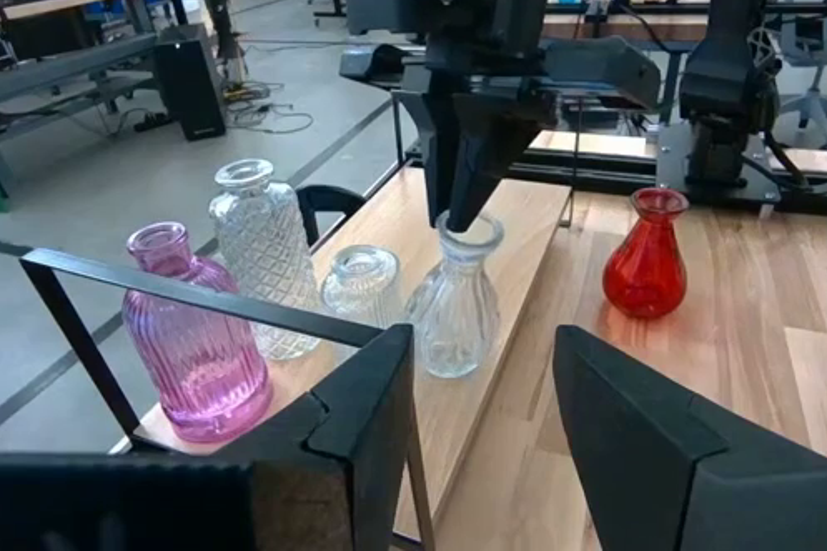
1. Approach-axis distance from fingertips to the red vase near (644, 277), please. I need it in cm.
For the fingertips to be even with the red vase near (644, 277), the arm must advance 31.3cm.
2. What forward distance along the approach axis separates the fingertips from the ribbed pink vase near (203, 362) in cm?
Along the gripper's pointing direction, the ribbed pink vase near (203, 362) lies ahead of the fingertips by 16.7cm.
3. The red vase near (644, 277) sits on which side of the fingers, left or right?
To grasp the red vase near (644, 277), the jaws have to slide right.
4. Compute the x-y correction (gripper frame, no approach) needed to point the gripper at the ribbed pink vase near (203, 362). I need it in cm.
You point straight at the ribbed pink vase near (203, 362) after moving 14.5cm to the left and 10.4cm down.
